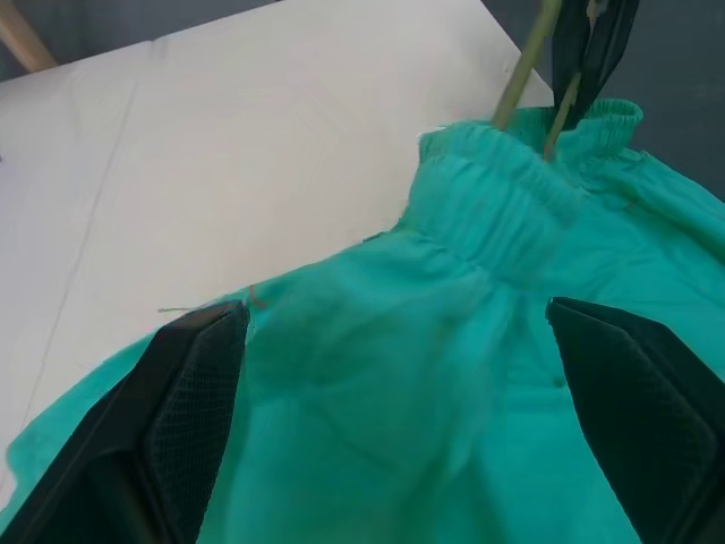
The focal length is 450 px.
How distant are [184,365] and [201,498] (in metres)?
0.025

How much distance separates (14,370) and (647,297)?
1.182ft

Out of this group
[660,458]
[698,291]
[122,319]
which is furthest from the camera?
[122,319]

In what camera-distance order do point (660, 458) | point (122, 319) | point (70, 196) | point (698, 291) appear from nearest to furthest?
point (660, 458)
point (698, 291)
point (122, 319)
point (70, 196)

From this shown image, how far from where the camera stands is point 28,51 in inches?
23.64

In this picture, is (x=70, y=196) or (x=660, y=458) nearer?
(x=660, y=458)

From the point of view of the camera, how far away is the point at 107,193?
1.246 ft

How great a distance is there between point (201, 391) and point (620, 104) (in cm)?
27.5

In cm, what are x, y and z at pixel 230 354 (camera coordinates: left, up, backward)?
(2.7, -1.6, -9.2)

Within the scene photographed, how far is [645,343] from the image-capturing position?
0.073 m

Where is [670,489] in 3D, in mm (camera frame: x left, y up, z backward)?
(-46, -32, -66)

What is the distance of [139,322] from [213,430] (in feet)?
0.740

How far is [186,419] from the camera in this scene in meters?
0.068

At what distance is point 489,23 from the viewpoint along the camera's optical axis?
0.407 m

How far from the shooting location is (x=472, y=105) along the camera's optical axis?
0.331 metres

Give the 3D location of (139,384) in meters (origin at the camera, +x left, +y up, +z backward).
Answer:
(0.033, -0.016, -0.066)

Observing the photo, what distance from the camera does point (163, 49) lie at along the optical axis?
55.6 centimetres

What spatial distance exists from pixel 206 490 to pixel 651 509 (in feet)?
0.241

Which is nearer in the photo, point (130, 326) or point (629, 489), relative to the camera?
point (629, 489)

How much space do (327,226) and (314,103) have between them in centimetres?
15.7

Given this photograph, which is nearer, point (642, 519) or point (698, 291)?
point (642, 519)

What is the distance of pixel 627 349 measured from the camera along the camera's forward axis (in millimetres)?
75

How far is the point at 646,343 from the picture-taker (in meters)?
0.073
